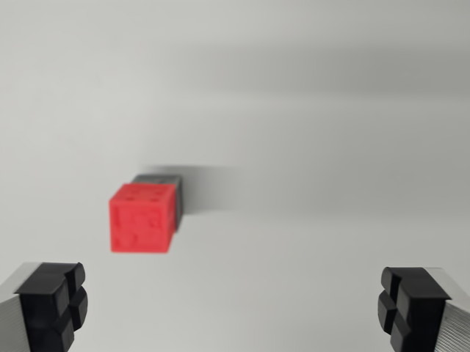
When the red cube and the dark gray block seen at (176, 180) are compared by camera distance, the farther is the dark gray block.
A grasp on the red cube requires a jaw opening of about 6.4cm.
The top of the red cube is 10.6cm above the table.
